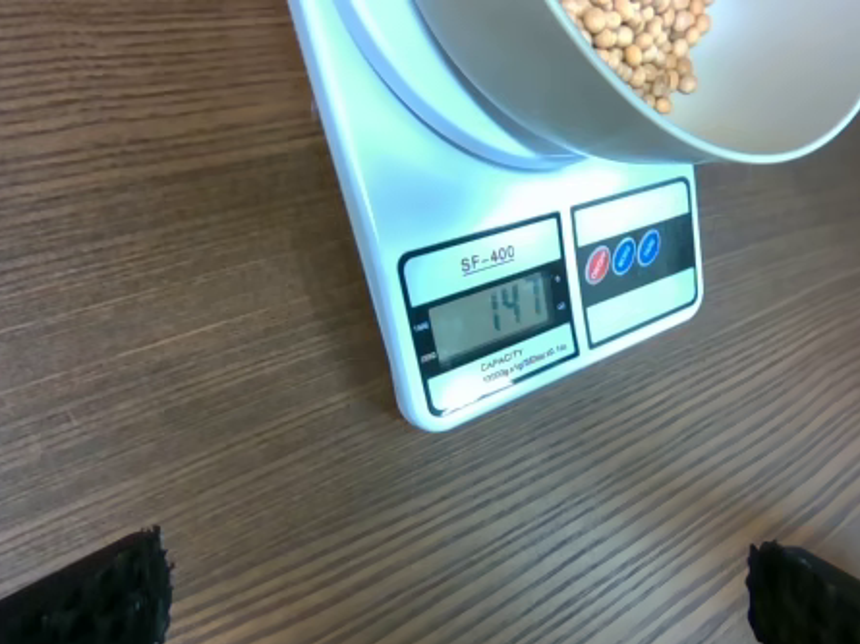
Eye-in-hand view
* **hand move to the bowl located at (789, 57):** Right by 10 cm, up by 7 cm and forward by 15 cm.
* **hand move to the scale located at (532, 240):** Right by 2 cm, up by 1 cm and forward by 14 cm.
